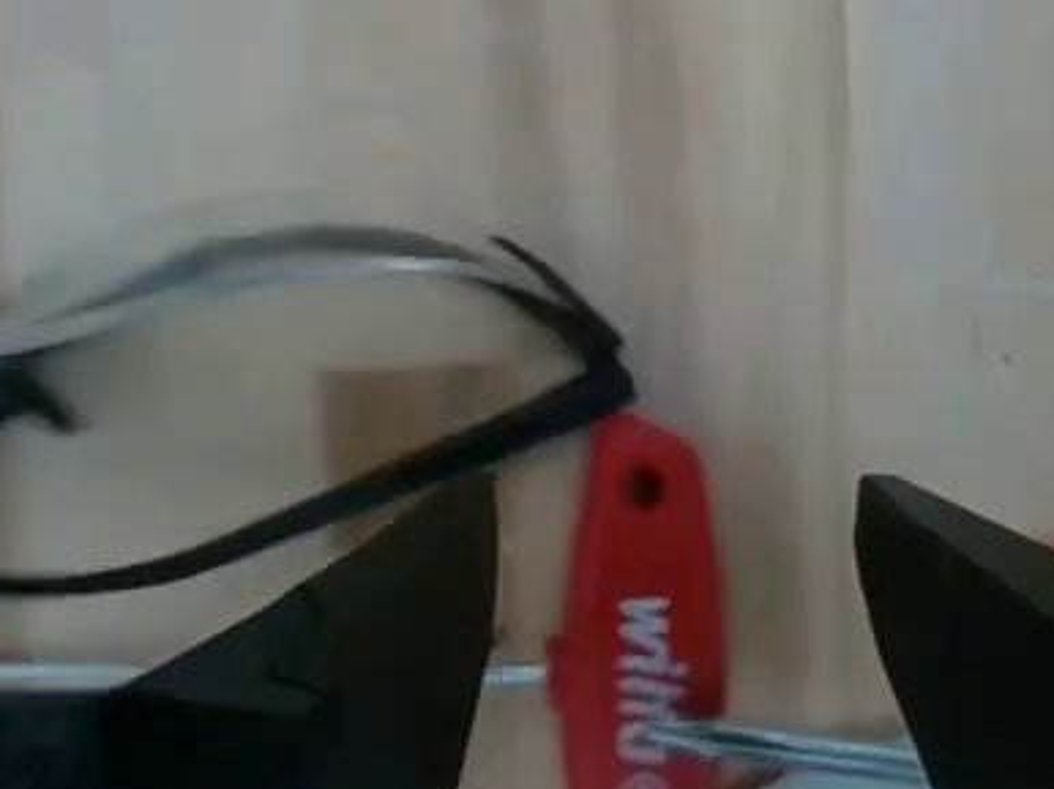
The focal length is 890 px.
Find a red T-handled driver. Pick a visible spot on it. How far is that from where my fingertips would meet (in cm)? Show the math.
Where the fingertips would meet: at (688, 516), depth: about 10.9 cm
Red T-handled driver: at (634, 651), depth: about 12.5 cm
Forward = object depth - fingertip depth = 12.5 - 10.9 = 1.6 cm
Right of the fingertips: about -0.6 cm
Down from the fingertips: about 2.2 cm
Distance = sqrt(forward^2 + right^2 + down^2) = sqrt(1.6^2 + (-0.6)^2 + 2.2^2) = 2.8 cm
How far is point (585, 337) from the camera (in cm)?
13.6
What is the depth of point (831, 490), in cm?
14.2
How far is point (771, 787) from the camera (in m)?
0.14
